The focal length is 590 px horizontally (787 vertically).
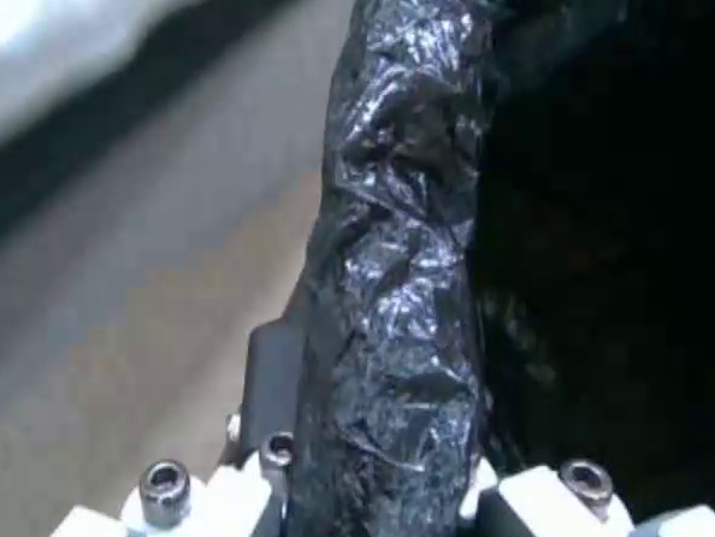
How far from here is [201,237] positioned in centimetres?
61.9

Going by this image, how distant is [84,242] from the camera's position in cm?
48.3

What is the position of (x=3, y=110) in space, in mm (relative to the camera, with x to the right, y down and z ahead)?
(-172, -58, 270)

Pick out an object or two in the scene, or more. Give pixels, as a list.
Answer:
- trash bin (389, 346)

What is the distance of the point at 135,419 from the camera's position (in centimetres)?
49.3

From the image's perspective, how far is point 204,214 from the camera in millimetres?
608

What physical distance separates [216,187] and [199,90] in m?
0.100

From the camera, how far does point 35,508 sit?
1.419 feet

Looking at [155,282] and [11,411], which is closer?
[11,411]

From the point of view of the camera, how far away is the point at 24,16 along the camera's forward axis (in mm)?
247

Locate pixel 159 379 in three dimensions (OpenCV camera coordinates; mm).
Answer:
(-181, 76, 521)

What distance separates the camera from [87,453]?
0.467 m

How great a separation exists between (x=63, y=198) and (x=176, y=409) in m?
0.166

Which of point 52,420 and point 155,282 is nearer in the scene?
point 52,420

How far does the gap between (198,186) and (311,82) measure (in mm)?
161

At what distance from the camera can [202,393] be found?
0.520m

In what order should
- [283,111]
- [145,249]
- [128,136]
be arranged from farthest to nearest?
[283,111] → [145,249] → [128,136]

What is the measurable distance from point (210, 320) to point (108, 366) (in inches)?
4.01
